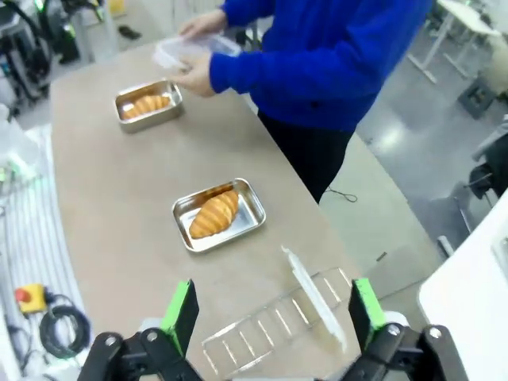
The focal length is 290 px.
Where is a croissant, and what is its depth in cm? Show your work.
Location: (216, 216)
Edges: (190, 226), (237, 205)
Span in the image = √((237 - 190)² + (226 - 205)²) = 51 px
Physical span ≈ 11.5 cm
Depth = focal length × physical span / span in the image = 290 × 11.5 / 51 = 65.4 cm
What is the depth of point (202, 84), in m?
0.562
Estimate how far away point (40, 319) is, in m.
0.586
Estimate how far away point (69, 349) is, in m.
0.555
